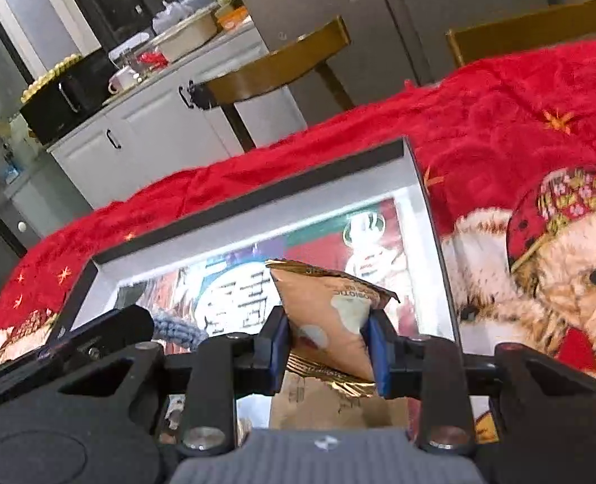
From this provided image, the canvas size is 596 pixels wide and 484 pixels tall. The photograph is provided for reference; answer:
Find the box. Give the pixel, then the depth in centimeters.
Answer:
(248, 203), 32.6 centimeters

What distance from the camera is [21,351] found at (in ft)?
1.376

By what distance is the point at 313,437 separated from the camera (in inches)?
2.35

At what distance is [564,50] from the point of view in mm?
318

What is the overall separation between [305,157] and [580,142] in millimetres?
252

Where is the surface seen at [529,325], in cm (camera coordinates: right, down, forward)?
(11.0, 4.2, 17.6)

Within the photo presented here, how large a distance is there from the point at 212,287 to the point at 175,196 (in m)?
0.225

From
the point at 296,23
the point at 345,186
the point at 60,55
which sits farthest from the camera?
the point at 60,55

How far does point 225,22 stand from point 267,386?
181.7 cm

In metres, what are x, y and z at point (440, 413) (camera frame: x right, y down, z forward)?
(0.024, 0.030, 0.065)

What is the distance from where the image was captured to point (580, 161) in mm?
226

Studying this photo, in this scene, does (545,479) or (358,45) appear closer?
(545,479)

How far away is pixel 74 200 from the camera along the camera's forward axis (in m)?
2.195

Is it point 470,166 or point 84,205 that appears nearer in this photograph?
point 470,166

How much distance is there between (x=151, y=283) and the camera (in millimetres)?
357

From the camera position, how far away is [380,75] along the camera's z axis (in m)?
1.236

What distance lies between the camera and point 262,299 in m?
0.278

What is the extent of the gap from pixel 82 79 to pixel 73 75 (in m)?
0.059
